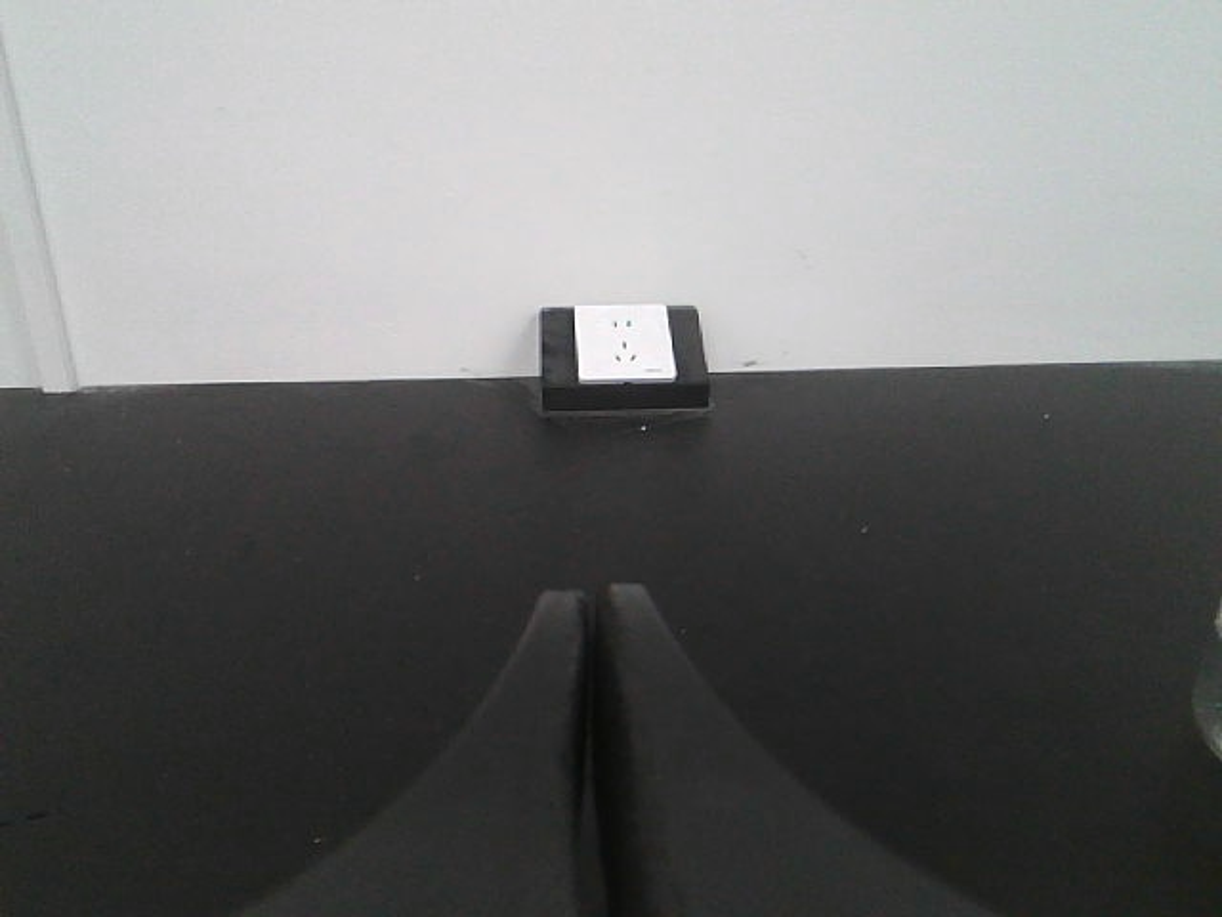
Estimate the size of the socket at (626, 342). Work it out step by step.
Physical size ≈ 8.5 cm
Endpoints: (574, 345), (670, 341)
Size in the image = √((670 - 574)² + (345 - 341)²) = 96 px
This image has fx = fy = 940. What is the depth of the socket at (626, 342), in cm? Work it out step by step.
Distance from the camera = focal length × physical size / size in the image = 940 × 8.5 / 96 = 83.2 cm
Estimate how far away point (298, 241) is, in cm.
82.7
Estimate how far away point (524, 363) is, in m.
0.888
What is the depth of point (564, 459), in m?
0.723
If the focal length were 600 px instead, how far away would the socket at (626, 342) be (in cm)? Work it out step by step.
Distance from the camera = focal length × physical size / size in the image = 600 × 8.5 / 96 = 53.1 cm
